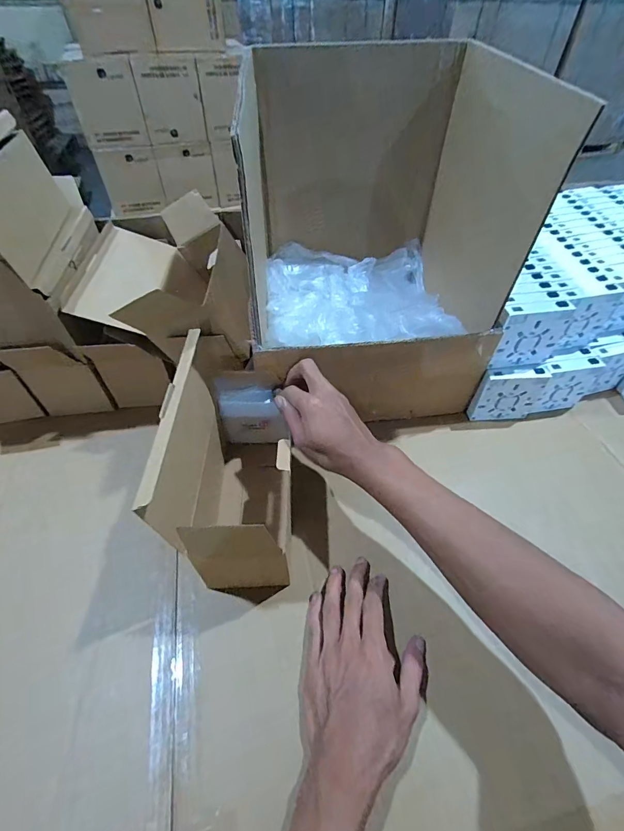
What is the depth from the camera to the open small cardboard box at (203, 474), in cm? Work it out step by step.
Edge pixels: (206, 338), (206, 587)
True size parallel to the image plane ≈ 27.0 cm
Size in the image = 587 - 338 = 249 px
Focal length ≈ 380 px
Distance = focal length * true size / size in the image = 380 * 27.0 / 249 = 41.2 cm
